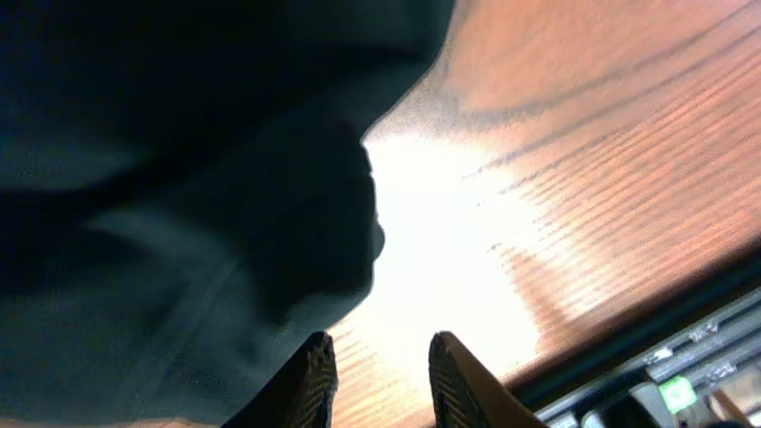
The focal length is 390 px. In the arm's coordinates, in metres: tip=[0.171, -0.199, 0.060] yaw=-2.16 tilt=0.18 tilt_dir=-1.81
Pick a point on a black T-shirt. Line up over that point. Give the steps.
Black T-shirt: at (192, 235)
Where the gripper would land: (351, 226)
Error right in the image ≈ -0.064 m
Error up in the image ≈ -0.001 m
Image right, in the arm's axes = (cos(yaw), sin(yaw)) = (cos(-2.16), sin(-2.16)) = (-0.556, -0.831)
Image up, in the arm's axes = (-sin(yaw), cos(yaw)) = (0.831, -0.556)
Move = error right · image right + error up · image up = -0.064 · (-0.556, -0.831) + (-0.001) · (0.831, -0.556) = (0.035, 0.054) m
New position = tip + move = (0.171, -0.199) + (0.035, 0.054) = (0.206, -0.145) m
Length of the move = √(0.035² + 0.054²) = 0.064 m
Lined up already (within 0.02 m)? 0.064 ≥ 0.02, so no
